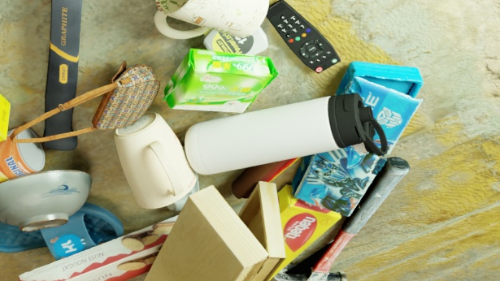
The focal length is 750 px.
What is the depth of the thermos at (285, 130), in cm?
92.4
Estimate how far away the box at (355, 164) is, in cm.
96.9
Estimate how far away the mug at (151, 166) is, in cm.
93.6
